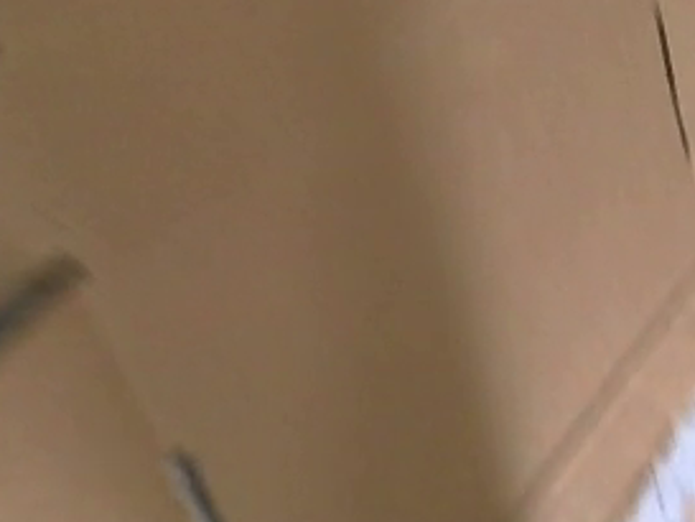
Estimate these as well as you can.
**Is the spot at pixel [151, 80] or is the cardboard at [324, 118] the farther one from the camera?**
Comparing how far the spot at pixel [151, 80] and the cardboard at [324, 118] are from the camera, the farther is the cardboard at [324, 118].

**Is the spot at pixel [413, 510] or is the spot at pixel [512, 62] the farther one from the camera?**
Comparing how far the spot at pixel [413, 510] and the spot at pixel [512, 62] are from the camera, the farther is the spot at pixel [512, 62].

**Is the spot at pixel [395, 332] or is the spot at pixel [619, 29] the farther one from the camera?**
Comparing how far the spot at pixel [395, 332] and the spot at pixel [619, 29] are from the camera, the farther is the spot at pixel [619, 29].

